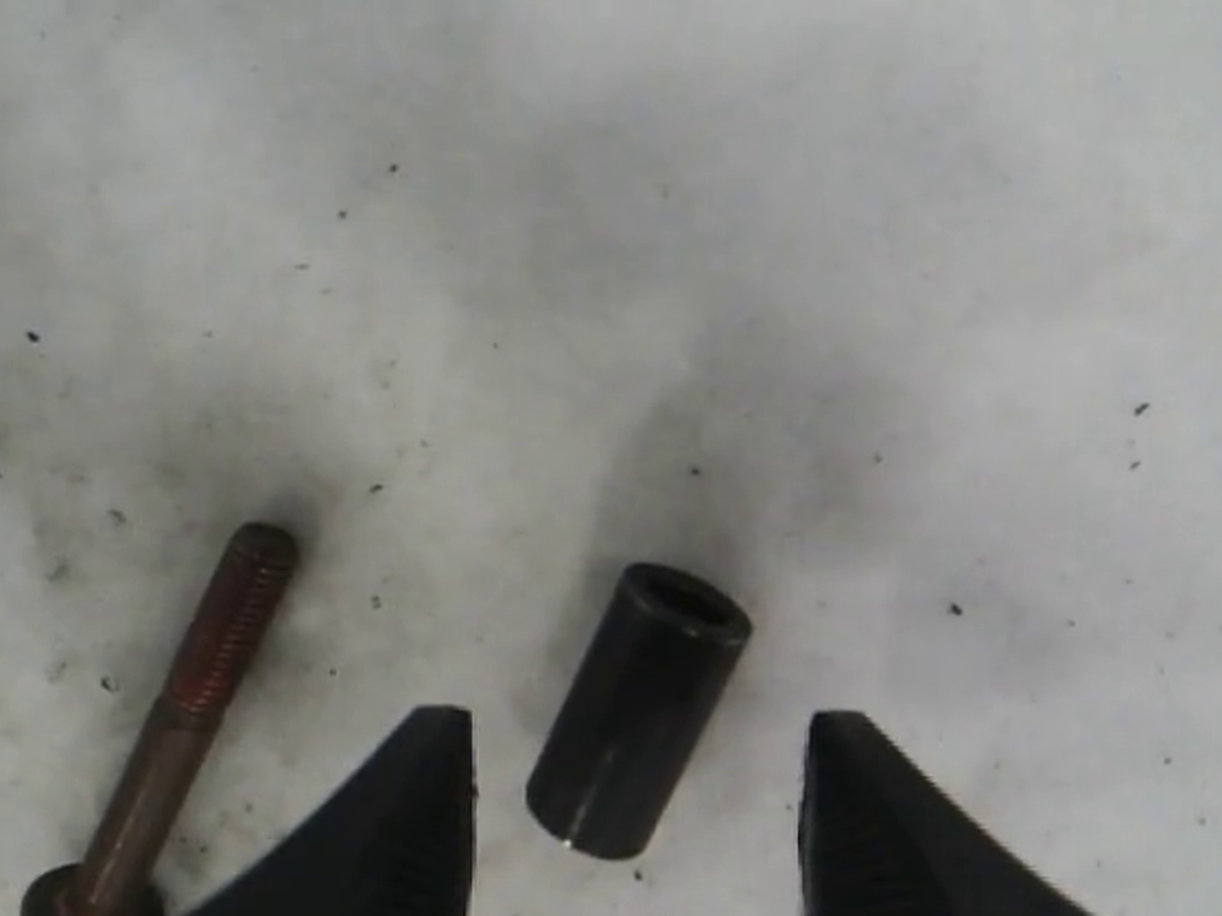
### between the short black sleeve at pixel (641, 709) and the brownish bolt at pixel (165, 750) which is further from camera
The brownish bolt.

### teleop here, will the short black sleeve at pixel (641, 709) fit between the pads at 0.03 metres open?
Yes.

### What's the end-to-end length of the short black sleeve at pixel (641, 709)?
0.04 metres.

### How far apart, point to point, are the brownish bolt at pixel (165, 750) and the short black sleeve at pixel (641, 709)?
0.07 metres.

